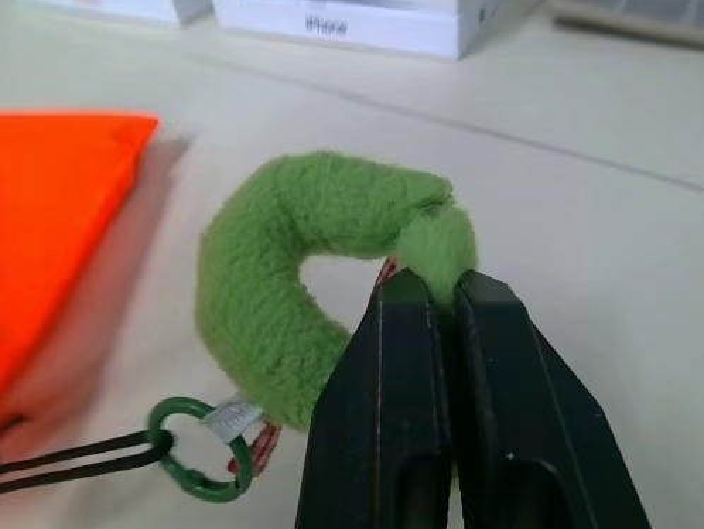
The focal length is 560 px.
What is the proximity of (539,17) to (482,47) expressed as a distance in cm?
5.6

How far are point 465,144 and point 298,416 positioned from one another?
0.209 m

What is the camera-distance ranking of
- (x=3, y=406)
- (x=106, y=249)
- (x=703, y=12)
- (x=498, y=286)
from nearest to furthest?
(x=498, y=286)
(x=3, y=406)
(x=106, y=249)
(x=703, y=12)

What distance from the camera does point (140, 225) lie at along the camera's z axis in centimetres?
24.7

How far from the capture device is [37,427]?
18.1cm

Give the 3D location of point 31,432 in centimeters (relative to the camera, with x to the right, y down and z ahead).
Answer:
(-10.0, 5.3, 18.0)

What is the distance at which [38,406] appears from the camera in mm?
186

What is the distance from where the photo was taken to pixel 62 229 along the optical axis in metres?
0.227

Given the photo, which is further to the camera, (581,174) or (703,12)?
(703,12)

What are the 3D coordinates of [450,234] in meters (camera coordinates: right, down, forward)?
(0.016, -0.005, 0.091)

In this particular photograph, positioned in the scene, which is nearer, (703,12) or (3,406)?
(3,406)

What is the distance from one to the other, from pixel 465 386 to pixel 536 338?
0.011 m

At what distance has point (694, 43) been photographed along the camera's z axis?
31.1 cm

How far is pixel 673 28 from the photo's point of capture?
1.026 ft

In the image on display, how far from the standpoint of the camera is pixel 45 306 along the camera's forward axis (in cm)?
20.0

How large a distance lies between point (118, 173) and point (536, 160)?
0.187 metres

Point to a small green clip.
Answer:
(194, 430)

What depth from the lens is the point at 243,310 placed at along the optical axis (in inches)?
3.62
